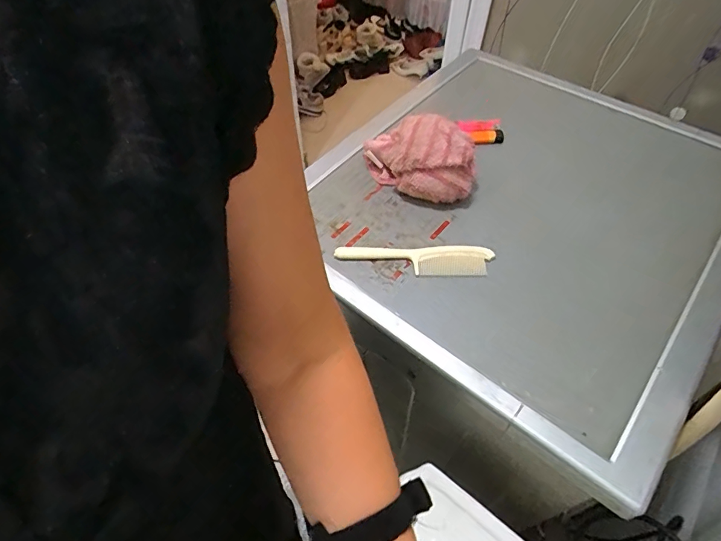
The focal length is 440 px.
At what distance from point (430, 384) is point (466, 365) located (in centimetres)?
5.9

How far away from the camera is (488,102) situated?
2.957 feet

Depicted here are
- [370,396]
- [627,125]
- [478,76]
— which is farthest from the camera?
[478,76]

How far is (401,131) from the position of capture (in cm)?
61.0

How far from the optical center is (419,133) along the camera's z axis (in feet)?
1.933

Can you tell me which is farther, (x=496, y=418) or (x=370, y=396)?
(x=496, y=418)

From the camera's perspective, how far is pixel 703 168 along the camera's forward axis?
71.9cm

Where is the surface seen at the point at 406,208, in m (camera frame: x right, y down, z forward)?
(0.064, -0.087, 0.615)

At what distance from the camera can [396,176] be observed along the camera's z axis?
2.023ft

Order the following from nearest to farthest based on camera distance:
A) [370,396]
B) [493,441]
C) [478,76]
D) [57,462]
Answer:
[57,462]
[370,396]
[493,441]
[478,76]

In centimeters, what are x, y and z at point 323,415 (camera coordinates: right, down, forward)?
(-2.5, 9.6, 29.2)

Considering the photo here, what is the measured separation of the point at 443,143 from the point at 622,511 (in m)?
0.441

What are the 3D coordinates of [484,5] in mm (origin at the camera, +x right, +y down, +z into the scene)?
(269, -576, 963)

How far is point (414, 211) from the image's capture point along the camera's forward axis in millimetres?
610

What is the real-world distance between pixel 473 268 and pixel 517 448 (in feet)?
0.699

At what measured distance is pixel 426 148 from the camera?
580mm

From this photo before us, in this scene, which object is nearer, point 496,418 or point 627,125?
point 496,418

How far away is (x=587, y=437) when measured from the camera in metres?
0.431

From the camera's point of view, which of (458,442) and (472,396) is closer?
(472,396)

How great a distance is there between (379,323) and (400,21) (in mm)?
2314

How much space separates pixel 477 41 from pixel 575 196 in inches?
16.65

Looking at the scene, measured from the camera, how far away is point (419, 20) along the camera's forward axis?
232.0 centimetres

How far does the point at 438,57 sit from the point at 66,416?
2.356 meters
